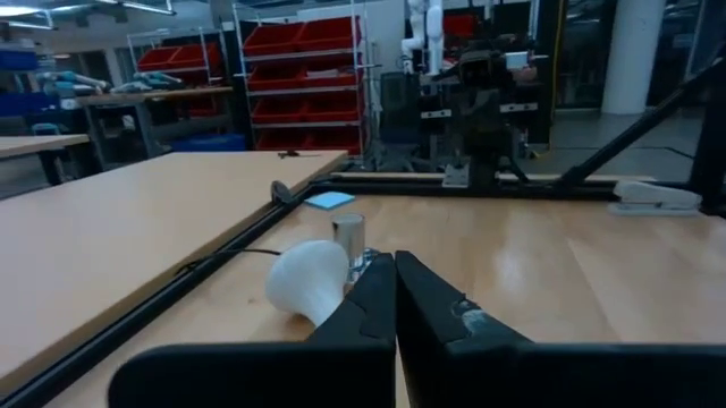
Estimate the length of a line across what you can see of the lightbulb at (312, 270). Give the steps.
Actual size ~ 7.4 cm
Opposite edges: (294, 312), (326, 241)
Size in the image = sqrt((326 - 294)**2 + (312 - 241)**2) = 78 px
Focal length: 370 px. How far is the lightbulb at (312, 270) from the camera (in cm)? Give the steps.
Distance = focal length * actual size / size in the image = 370 * 7.4 / 78 = 35.1 cm
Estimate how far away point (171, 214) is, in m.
0.70
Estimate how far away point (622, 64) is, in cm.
466.6
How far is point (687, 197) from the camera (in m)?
0.56
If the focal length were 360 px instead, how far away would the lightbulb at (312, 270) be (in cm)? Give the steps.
Distance = focal length * actual size / size in the image = 360 * 7.4 / 78 = 34.2 cm
